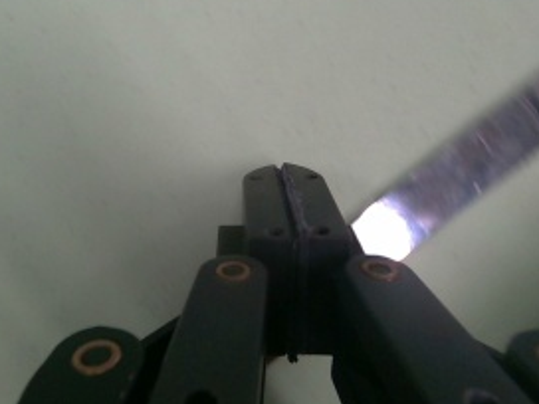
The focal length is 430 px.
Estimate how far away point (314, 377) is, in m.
0.100
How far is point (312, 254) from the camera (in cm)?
7.8
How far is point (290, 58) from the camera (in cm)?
11.4
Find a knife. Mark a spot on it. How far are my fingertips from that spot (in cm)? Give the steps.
Where the fingertips would meet: pixel (272, 209), depth ≈ 11.2 cm
Knife: pixel (444, 183), depth ≈ 11.2 cm
Ahead = object depth - fingertip depth = 11.2 - 11.2 = 0.0 cm
Right of the fingertips ≈ 4.5 cm
Down from the fingertips ≈ -0.7 cm
Distance = √(ahead² + right² + down²) = √(0.0² + 4.5² + (-0.7)²) = 4.6 cm
